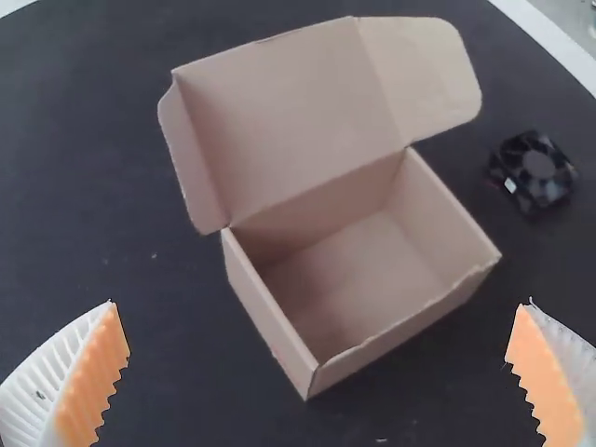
How much is the distance from the surface at (62, 396) to the surface at (544, 250), in centimeters? Just the number.
Answer: 50.2
Would the surface at (420, 84) be farther from the viewpoint than the surface at (481, 117)? Return a boolean.
Answer: False
I want to know how far the surface at (420, 84) is from the surface at (257, 197). I need it in centimeters. Just the number.
Answer: 16.2
